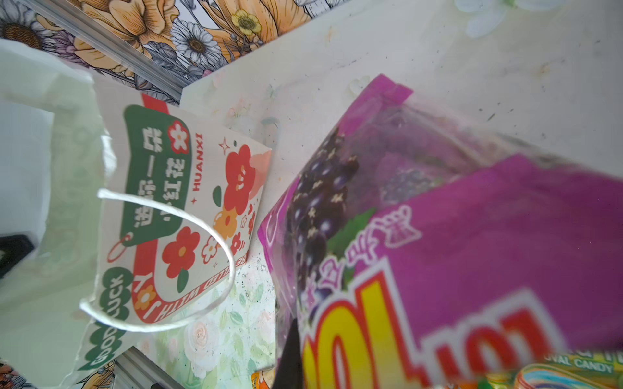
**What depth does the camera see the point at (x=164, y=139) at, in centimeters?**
It's roughly 18.6 centimeters from the lens.

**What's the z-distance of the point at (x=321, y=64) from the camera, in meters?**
That's 0.403 meters.

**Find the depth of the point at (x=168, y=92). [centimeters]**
Its depth is about 69.9 centimeters.

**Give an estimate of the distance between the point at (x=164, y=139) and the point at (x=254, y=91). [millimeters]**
Around 361 millimeters, point to point.

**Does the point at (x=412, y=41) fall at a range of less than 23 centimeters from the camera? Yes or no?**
No

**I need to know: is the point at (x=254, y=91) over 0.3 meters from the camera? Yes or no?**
Yes

